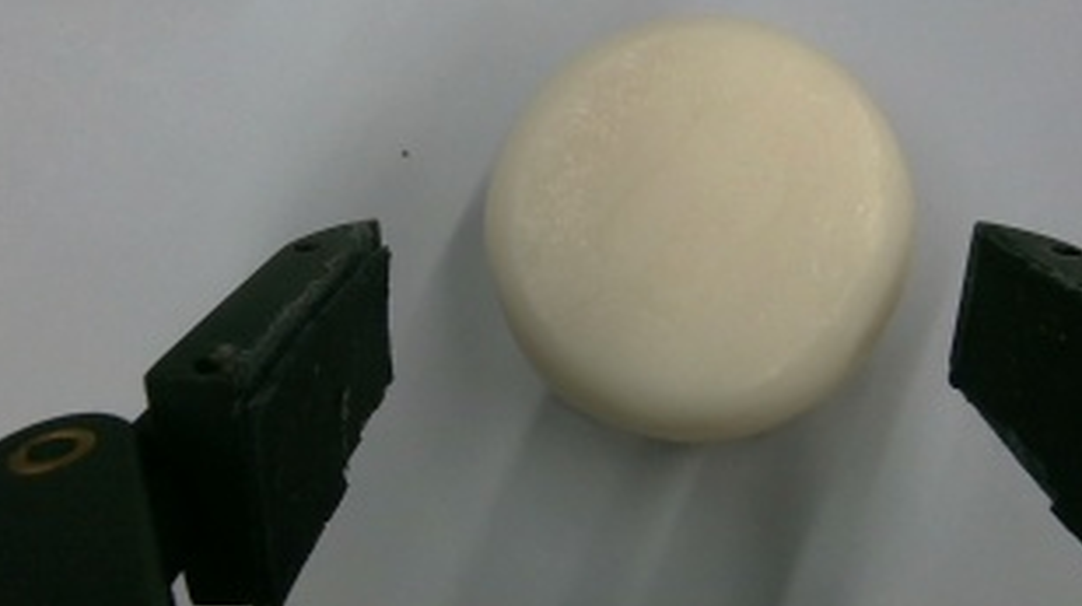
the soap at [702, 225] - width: 6.0 centimetres
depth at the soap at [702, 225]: 10.9 centimetres
